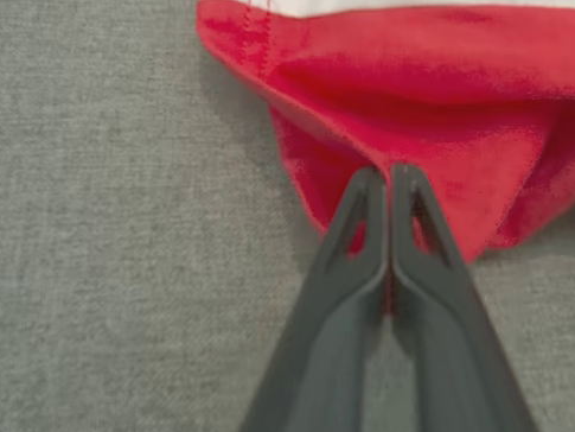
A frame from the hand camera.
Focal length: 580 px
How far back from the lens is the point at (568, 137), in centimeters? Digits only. 11.5
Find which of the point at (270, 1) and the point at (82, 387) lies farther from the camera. point at (270, 1)
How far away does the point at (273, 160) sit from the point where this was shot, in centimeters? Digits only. 13.4
